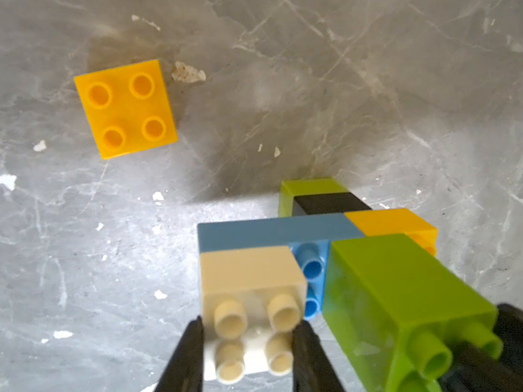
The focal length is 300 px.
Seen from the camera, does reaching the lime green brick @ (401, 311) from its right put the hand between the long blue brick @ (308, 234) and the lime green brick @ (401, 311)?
no
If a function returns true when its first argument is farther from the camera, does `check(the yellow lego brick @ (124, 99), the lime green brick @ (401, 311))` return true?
yes
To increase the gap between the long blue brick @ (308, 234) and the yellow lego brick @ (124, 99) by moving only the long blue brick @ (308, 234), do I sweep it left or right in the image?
right
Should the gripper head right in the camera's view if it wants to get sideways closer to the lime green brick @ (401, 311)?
yes
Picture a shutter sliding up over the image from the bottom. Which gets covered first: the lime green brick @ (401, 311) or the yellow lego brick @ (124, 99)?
the lime green brick
